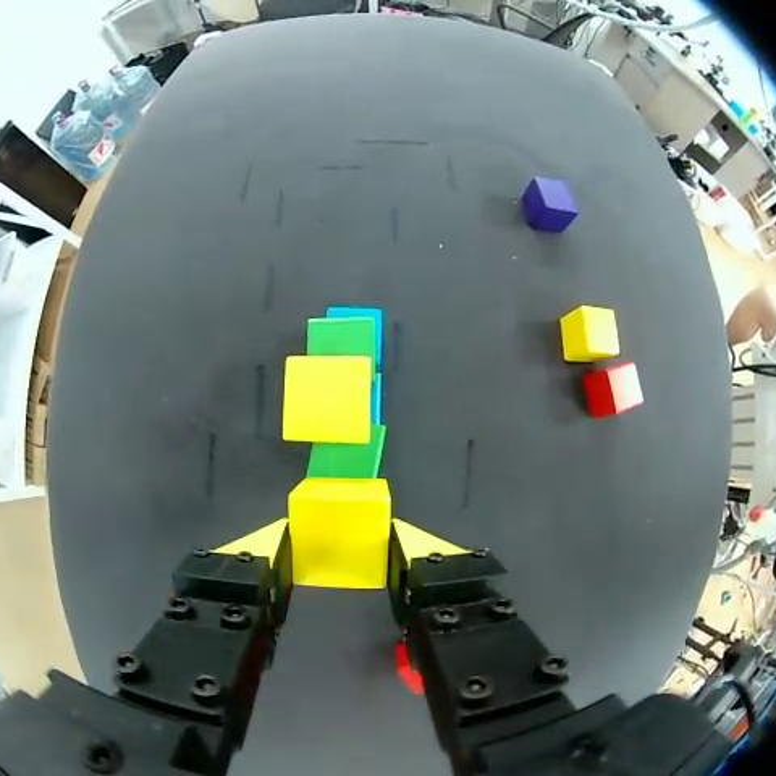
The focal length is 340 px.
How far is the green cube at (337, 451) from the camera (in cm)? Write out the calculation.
Physical span ≈ 3.0 cm
Endpoints: (311, 451), (382, 451)
Span in pixels = 382 - 311 = 71 px
Depth = focal length × physical span / span in pixels = 340 × 3.0 / 71 = 14.4 cm
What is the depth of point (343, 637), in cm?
18.9
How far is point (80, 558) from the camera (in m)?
0.212
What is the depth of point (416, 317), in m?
0.207
